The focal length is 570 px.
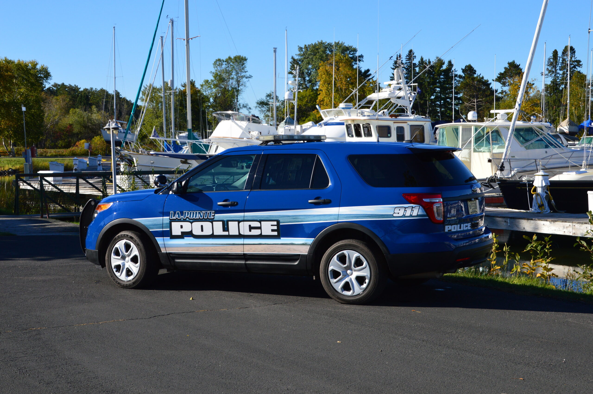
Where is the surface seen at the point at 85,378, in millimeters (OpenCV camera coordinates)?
(-1567, 1345, 4246)

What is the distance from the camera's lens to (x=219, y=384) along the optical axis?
4.13 meters

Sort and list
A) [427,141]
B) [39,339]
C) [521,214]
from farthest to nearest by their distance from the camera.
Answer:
[427,141], [521,214], [39,339]

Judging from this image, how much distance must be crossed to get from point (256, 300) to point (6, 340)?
8.89ft

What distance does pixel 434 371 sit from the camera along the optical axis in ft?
14.5

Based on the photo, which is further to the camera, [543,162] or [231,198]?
[543,162]

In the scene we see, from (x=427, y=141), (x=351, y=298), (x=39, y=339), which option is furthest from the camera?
(x=427, y=141)

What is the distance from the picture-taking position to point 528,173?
16.2m

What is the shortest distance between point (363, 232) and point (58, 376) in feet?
11.2

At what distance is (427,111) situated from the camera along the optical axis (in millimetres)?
79625

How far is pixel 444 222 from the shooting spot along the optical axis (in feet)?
20.1

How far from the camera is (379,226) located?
6207mm

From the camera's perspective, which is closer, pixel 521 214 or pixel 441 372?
pixel 441 372

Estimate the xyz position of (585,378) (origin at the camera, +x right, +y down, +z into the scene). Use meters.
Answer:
(2.16, 1.35, 4.27)

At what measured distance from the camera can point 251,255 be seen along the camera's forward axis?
22.2 feet

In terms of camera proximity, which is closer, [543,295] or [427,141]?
[543,295]

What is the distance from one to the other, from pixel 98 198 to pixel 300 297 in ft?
41.8

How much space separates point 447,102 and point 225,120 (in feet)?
171

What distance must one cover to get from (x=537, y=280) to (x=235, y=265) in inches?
182

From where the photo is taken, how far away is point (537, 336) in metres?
5.32

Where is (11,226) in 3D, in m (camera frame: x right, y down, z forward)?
(-7.17, 0.74, 14.40)

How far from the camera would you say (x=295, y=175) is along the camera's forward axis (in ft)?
22.0

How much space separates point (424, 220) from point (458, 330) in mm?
1198
